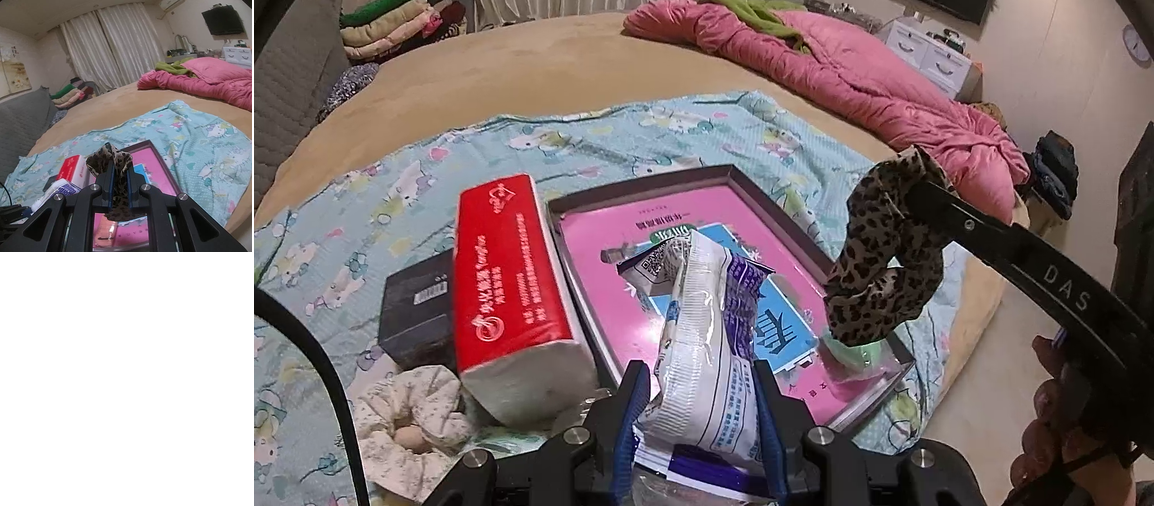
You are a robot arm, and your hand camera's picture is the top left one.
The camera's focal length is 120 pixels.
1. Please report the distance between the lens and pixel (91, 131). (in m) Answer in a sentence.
The z-distance from the camera to pixel (91, 131) is 0.68 metres.
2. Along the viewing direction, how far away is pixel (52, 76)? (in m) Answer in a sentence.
Judging by eye, pixel (52, 76) is 2.34 metres from the camera.
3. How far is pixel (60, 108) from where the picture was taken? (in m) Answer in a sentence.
The distance from the camera to pixel (60, 108) is 1.80 metres.
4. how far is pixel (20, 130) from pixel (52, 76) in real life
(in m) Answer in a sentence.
In the real scene, pixel (52, 76) and pixel (20, 130) are separated by 2.11 metres, point to point.
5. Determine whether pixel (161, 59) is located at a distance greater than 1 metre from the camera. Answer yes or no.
yes
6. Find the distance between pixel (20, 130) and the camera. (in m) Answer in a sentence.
Looking through the camera, pixel (20, 130) is about 0.82 metres away.
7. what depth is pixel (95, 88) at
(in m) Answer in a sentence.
The image puts pixel (95, 88) at a depth of 2.66 metres.
